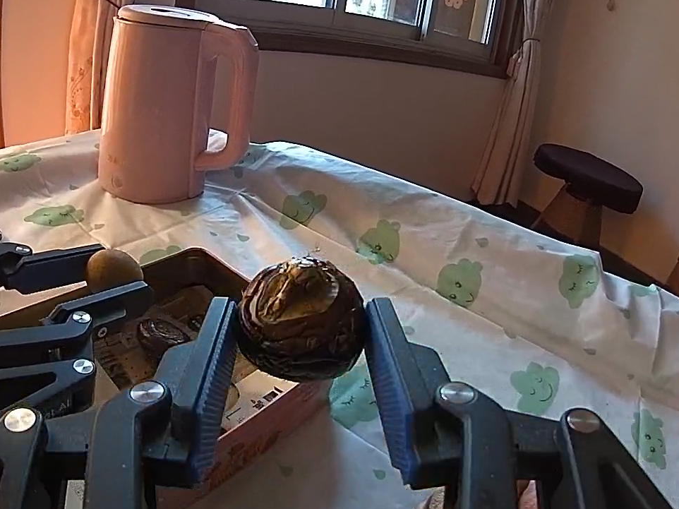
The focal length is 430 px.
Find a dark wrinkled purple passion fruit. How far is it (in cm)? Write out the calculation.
Location: (301, 322)
Edge pixels: (294, 258), (306, 382)
Size in pixels = √((306 − 294)² + (382 − 258)²) = 125 px
Actual size ≈ 3.4 cm
Depth = focal length × actual size / size in pixels = 430 × 3.4 / 125 = 11.7 cm
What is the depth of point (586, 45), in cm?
194.7
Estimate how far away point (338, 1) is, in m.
1.456
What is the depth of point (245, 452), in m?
0.208
